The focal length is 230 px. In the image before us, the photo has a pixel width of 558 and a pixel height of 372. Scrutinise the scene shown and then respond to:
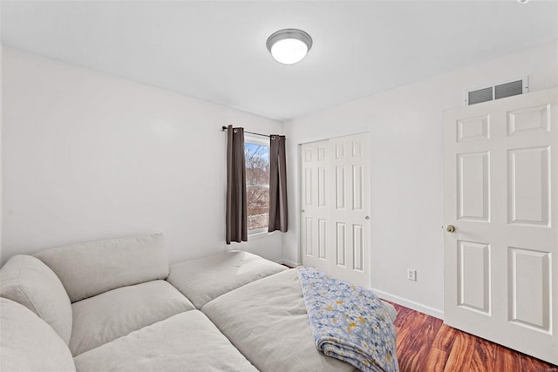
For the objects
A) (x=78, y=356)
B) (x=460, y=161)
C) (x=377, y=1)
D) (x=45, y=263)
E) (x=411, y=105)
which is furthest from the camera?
(x=411, y=105)

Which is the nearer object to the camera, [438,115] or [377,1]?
[377,1]

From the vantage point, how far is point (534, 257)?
1.77 meters

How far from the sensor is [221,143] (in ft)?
9.97

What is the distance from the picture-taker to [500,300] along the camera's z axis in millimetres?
1901

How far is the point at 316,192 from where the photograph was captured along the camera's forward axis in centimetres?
353

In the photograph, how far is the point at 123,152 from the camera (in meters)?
2.29

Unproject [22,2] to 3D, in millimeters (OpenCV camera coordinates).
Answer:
(-1491, -1068, 1364)

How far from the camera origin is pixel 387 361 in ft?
3.92

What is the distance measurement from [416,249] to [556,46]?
1.97 metres

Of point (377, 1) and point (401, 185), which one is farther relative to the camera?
point (401, 185)

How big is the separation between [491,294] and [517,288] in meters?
0.18

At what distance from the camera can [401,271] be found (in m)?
2.59

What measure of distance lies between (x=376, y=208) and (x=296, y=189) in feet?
4.25

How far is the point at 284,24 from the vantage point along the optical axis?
5.08 feet

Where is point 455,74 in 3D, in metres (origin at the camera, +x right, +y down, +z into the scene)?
(1.65, -1.04, 2.20)

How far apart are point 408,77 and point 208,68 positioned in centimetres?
194

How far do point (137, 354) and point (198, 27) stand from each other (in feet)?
6.36

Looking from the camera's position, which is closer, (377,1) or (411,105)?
(377,1)

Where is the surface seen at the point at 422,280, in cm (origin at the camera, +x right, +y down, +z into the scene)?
(149, 99, 244)

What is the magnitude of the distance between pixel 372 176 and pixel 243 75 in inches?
71.8

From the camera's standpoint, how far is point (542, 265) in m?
1.74

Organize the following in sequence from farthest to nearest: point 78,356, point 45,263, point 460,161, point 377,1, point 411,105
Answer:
1. point 411,105
2. point 460,161
3. point 45,263
4. point 377,1
5. point 78,356
